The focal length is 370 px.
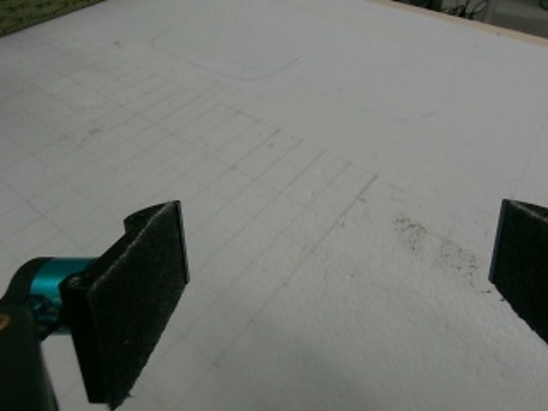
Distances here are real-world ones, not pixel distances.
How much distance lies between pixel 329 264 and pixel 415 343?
0.178 feet

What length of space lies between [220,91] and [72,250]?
0.167 metres

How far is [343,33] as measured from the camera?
0.373 meters

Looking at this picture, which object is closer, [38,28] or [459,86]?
[459,86]

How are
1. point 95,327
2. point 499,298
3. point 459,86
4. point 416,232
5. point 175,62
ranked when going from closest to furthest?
point 95,327 → point 499,298 → point 416,232 → point 459,86 → point 175,62

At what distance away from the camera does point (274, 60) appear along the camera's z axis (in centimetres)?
33.8

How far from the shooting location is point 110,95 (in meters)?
0.307

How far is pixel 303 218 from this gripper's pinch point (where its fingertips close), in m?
0.099

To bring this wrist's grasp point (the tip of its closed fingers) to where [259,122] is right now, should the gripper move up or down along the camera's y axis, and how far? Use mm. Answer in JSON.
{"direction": "up", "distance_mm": 69}

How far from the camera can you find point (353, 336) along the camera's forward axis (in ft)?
0.533

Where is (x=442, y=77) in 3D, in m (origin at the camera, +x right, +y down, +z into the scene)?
(0.145, -0.110, 0.309)

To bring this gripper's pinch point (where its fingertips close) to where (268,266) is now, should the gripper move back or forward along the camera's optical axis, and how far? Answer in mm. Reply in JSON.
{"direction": "forward", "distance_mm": 78}

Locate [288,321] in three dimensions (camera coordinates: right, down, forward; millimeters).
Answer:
(7, 53, 169)

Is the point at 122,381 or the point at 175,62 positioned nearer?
the point at 122,381

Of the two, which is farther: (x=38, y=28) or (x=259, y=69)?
(x=38, y=28)

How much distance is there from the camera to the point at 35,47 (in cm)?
37.0

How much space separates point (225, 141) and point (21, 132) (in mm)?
148

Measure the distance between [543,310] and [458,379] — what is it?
8.8 cm

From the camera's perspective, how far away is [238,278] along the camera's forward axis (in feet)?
0.610

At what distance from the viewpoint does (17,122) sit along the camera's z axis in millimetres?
286

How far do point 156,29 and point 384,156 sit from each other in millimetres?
286

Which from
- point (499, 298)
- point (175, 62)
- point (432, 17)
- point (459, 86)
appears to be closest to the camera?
point (499, 298)

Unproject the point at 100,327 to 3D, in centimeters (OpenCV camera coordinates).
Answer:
(-2.9, 2.1, 6.5)

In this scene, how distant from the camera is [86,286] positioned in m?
0.063

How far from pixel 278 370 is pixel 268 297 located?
1.37 inches

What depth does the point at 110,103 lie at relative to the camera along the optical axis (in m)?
0.298

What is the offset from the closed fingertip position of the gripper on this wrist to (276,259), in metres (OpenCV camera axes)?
(-0.015, 0.020, 0.081)
